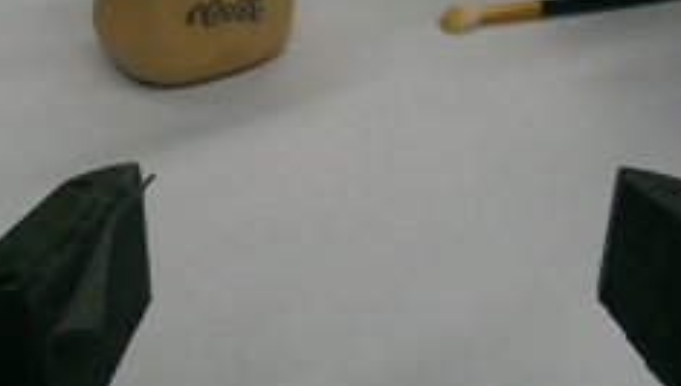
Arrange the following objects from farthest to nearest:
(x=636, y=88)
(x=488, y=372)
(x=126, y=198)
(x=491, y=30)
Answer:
(x=491, y=30), (x=636, y=88), (x=488, y=372), (x=126, y=198)

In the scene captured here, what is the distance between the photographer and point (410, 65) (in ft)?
0.938

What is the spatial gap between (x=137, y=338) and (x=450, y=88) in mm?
170

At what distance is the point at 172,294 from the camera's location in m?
0.185

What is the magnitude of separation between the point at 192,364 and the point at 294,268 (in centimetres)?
4.3

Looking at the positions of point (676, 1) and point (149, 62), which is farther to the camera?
point (676, 1)

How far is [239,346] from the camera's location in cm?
17.5

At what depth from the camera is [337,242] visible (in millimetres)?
206

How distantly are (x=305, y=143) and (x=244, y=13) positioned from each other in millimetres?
58

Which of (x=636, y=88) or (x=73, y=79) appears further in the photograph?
(x=636, y=88)

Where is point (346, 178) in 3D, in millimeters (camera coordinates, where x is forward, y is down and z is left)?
(229, -5, -2)

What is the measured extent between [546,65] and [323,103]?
111 mm

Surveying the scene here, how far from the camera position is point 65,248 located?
71 millimetres

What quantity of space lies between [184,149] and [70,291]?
16.4cm

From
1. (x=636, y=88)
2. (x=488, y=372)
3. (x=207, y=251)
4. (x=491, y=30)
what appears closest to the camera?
(x=488, y=372)

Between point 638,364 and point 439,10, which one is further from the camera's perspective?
point 439,10

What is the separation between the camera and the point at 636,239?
93 mm

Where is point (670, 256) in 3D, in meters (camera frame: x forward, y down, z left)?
(0.086, 0.008, -0.044)

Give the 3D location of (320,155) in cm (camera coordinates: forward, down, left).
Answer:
(23.6, -1.4, 0.8)

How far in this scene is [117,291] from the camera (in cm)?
8.4

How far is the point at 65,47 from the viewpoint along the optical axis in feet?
0.896

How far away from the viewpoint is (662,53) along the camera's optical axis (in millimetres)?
313

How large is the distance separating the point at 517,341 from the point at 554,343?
11 mm
